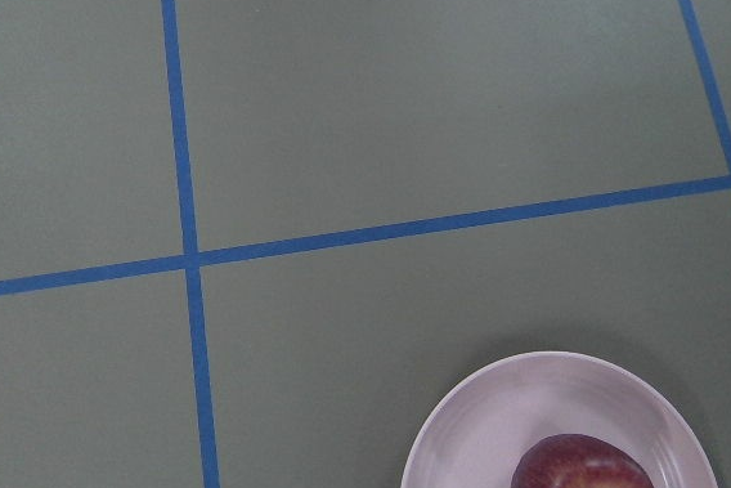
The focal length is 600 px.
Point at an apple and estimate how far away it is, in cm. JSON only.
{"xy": [573, 474], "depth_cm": 33.3}
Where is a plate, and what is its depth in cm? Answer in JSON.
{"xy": [524, 399], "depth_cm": 40.3}
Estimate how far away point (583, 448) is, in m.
0.34
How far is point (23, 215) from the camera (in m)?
0.43
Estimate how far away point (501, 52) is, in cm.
46.4
